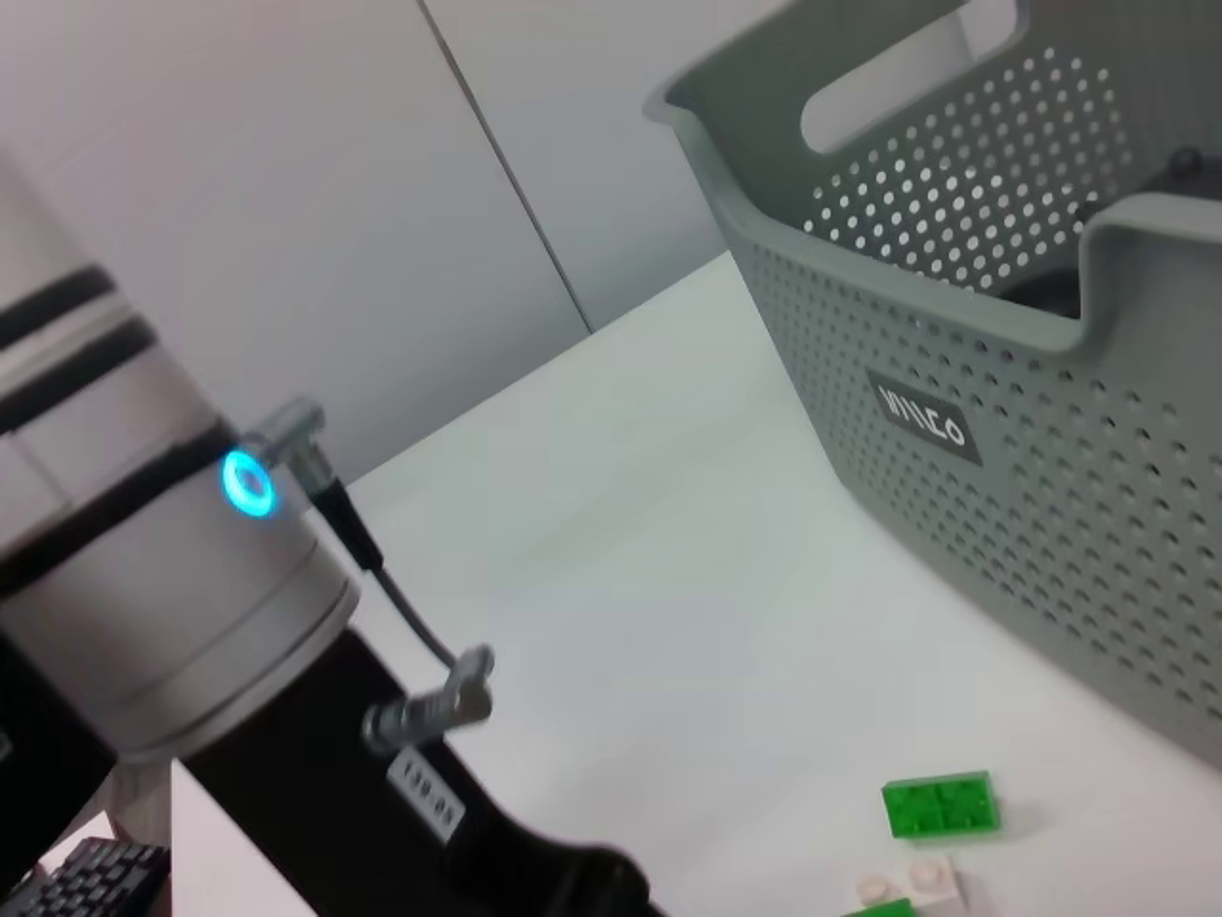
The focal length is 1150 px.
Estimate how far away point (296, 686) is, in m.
0.28
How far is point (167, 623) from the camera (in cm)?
26.9
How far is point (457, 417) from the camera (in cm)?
85.5
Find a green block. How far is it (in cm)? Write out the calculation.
Position in the image: (938, 805)
Endpoints: (888, 814), (996, 801)
Apparent size = √((996 − 888)² + (814 − 801)²) = 109 px
True size ≈ 3.3 cm
Depth = focal length × true size ÷ apparent size = 1150 × 3.3 ÷ 109 = 34.8 cm
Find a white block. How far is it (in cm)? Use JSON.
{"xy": [907, 883], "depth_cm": 34.2}
